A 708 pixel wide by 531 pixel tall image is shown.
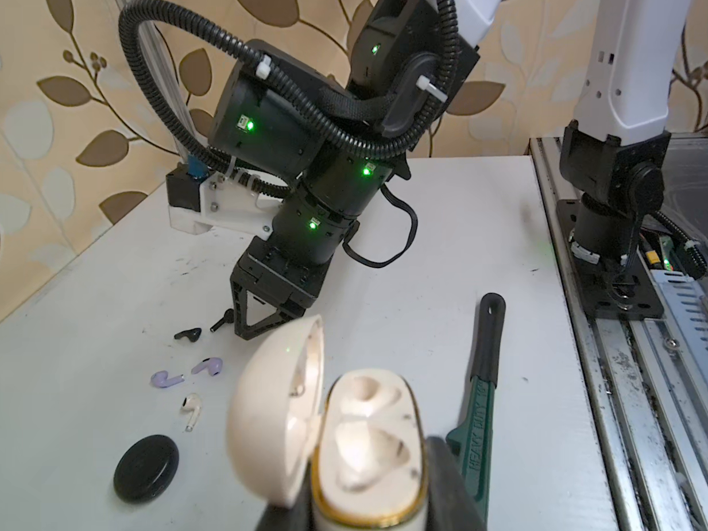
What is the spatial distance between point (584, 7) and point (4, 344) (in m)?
0.91

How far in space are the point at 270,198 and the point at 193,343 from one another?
0.736ft

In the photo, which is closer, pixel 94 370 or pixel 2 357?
pixel 94 370

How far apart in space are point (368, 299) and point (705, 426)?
0.31 m

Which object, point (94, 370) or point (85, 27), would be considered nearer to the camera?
point (94, 370)

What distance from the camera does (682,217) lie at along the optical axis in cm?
46.0

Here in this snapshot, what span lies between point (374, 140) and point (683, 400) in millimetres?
318

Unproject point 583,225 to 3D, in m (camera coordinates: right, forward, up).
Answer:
(0.255, 0.412, 0.042)

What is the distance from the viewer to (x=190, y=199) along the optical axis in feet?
1.01

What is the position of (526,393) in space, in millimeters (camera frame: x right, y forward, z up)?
(153, 338, -104)

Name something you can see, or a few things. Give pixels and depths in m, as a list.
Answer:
- cream charging case [370, 451]: 0.074 m

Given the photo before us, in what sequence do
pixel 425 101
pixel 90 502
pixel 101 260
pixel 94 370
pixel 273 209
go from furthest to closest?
1. pixel 101 260
2. pixel 94 370
3. pixel 90 502
4. pixel 273 209
5. pixel 425 101

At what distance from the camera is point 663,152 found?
334 mm

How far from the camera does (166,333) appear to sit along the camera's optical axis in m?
0.47

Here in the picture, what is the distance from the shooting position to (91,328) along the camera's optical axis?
19.57 inches

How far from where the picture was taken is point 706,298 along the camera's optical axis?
37.1 centimetres

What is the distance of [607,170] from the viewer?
33.5 centimetres

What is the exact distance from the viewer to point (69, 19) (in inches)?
24.42
